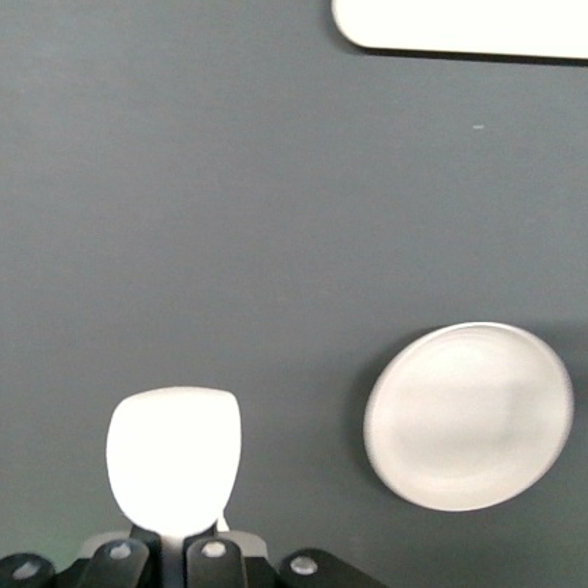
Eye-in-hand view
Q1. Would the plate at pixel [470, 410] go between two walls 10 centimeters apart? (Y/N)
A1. N

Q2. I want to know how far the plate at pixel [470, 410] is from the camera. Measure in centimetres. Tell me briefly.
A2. Estimated at 54.4 centimeters.

